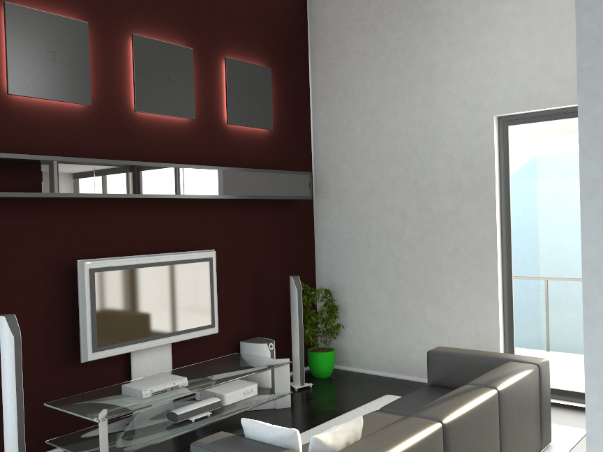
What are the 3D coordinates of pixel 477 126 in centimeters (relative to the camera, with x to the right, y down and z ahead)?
(173, -98, 608)

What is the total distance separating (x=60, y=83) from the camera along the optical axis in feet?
16.0

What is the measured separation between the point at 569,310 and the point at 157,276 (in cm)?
374

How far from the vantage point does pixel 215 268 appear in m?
5.91

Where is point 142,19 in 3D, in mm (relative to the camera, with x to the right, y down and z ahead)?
(-1424, -1848, 5545)

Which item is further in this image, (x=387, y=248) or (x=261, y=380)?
(x=387, y=248)

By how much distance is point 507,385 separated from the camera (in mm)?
3983

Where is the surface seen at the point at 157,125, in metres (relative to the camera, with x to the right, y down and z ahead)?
(-1.31, -0.92, 5.65)

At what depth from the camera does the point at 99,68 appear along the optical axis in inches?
205

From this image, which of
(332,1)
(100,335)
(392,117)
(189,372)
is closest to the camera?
(100,335)

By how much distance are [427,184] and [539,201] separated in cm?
113

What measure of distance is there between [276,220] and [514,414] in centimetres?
355

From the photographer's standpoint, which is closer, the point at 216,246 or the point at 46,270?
the point at 46,270

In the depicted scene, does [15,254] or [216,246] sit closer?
[15,254]

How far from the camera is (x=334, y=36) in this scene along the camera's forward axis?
23.4 ft

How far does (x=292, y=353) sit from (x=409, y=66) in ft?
10.7

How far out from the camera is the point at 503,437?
3.90 metres

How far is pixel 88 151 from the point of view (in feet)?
16.8

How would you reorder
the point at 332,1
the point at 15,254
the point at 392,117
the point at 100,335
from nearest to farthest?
the point at 15,254, the point at 100,335, the point at 392,117, the point at 332,1

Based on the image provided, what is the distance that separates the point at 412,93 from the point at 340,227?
5.61ft

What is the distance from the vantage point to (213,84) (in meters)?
6.20

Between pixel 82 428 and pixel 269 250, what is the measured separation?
8.71 feet

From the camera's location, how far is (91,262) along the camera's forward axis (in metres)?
4.89
